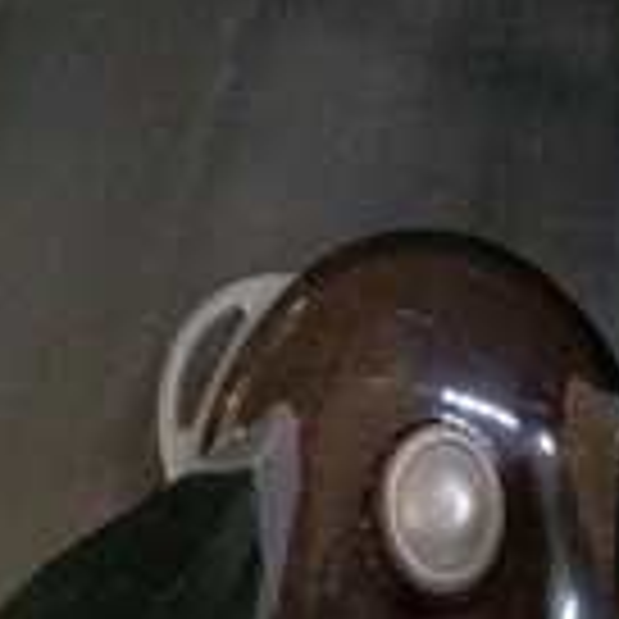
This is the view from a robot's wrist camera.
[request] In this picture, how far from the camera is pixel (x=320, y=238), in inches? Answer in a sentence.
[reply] The camera is 10.2 in from pixel (x=320, y=238).
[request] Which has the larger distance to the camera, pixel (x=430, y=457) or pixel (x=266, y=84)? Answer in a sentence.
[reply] Pixel (x=266, y=84) is further.
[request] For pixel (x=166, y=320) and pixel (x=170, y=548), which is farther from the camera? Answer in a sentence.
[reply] It's pixel (x=166, y=320).
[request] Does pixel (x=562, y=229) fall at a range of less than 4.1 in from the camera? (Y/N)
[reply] N.
